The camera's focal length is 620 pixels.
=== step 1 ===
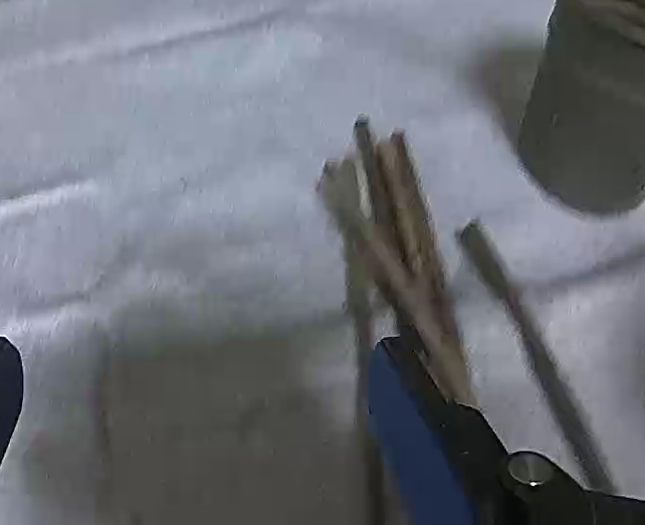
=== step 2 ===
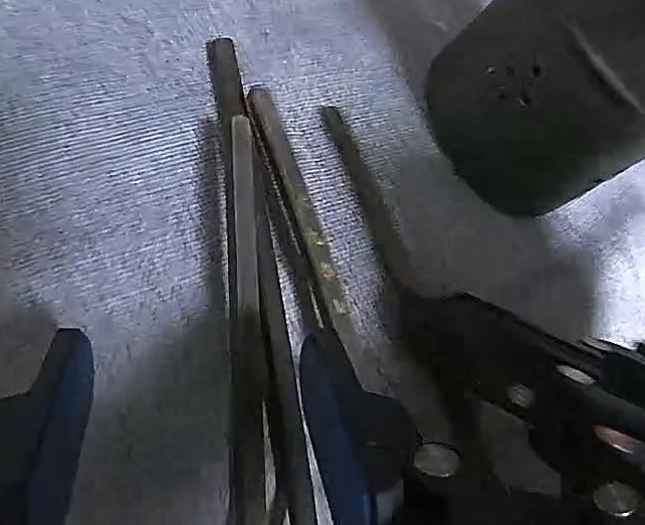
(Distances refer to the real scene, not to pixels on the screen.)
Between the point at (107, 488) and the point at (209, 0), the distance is 0.152 meters.
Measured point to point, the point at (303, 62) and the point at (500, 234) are 0.092 meters apart.
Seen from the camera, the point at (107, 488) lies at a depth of 0.129 meters.
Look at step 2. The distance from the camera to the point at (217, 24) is 0.187 meters.
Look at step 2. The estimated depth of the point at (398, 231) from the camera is 0.193 meters.
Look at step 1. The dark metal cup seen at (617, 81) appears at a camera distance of 0.213 meters.
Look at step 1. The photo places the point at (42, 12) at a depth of 0.366 meters.
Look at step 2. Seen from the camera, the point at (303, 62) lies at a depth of 0.198 meters.
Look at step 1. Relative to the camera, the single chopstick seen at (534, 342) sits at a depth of 0.239 meters.
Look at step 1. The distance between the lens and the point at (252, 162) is 0.289 meters.
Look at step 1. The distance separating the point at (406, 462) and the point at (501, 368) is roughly 0.142 meters.
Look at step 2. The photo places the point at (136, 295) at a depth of 0.147 meters.
